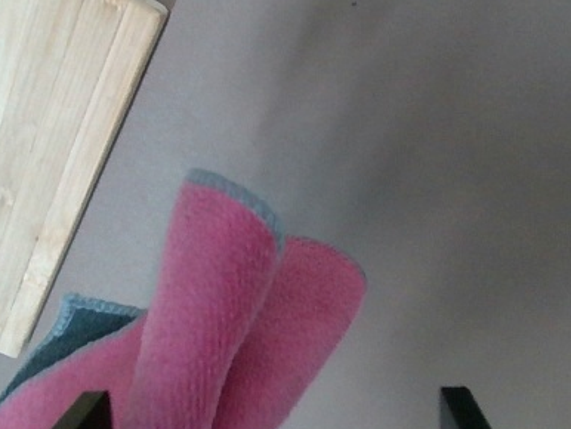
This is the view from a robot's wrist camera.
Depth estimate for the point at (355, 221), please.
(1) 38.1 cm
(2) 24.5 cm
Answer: 1
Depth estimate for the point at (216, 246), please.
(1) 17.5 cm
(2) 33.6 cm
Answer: 1
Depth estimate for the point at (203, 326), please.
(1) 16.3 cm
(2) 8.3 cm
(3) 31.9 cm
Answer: 1
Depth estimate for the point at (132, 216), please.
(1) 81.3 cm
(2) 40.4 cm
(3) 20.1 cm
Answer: 2
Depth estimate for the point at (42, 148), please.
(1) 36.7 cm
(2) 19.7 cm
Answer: 1
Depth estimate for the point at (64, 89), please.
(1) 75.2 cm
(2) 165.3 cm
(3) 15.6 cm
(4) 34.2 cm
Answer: 4
